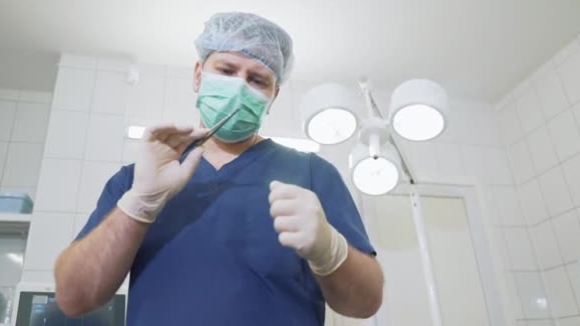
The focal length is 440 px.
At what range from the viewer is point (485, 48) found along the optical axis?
2192 mm

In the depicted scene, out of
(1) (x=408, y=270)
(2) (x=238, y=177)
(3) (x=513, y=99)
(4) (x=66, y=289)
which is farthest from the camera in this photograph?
(3) (x=513, y=99)

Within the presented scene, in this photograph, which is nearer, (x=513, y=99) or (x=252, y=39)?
(x=252, y=39)

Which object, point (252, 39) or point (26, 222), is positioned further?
point (26, 222)

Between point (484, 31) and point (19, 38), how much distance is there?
6.97ft

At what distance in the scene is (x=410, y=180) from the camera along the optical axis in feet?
5.06

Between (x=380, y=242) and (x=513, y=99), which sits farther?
(x=513, y=99)

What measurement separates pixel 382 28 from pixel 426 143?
2.26 feet

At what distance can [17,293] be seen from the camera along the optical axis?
5.13 ft

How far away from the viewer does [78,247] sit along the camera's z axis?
0.64 metres

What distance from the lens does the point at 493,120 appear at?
8.65 feet

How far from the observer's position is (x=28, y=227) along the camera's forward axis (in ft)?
6.08

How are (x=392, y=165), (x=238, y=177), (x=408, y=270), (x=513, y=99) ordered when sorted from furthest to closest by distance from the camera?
1. (x=513, y=99)
2. (x=408, y=270)
3. (x=392, y=165)
4. (x=238, y=177)

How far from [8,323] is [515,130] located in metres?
2.59

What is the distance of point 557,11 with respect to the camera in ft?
6.49

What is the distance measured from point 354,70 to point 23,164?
1.72m

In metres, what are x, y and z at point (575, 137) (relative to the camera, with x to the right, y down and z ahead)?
(1.36, -0.12, 2.12)

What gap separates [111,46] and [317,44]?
95 cm

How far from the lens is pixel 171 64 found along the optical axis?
7.18 feet

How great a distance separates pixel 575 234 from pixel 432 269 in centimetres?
111

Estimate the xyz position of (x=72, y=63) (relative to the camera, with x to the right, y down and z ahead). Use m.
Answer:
(-1.02, -0.47, 2.08)

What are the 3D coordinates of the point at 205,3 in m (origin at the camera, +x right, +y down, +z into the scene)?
(-0.35, -0.66, 1.84)

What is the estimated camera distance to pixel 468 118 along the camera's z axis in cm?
257
